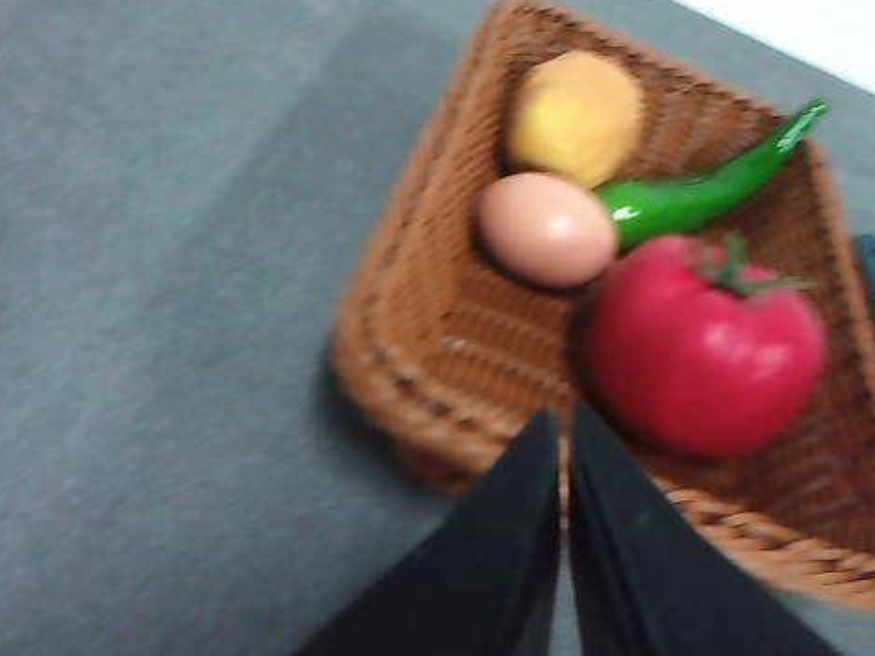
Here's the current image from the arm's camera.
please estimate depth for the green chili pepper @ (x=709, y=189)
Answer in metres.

About 0.416 metres.

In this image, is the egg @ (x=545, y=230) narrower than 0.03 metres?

no

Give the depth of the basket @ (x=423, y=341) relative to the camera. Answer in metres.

About 0.302 metres.

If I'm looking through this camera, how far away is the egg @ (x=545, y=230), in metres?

Around 0.330 metres.

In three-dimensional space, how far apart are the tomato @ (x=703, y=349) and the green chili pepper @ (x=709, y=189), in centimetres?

15.9 centimetres or so.

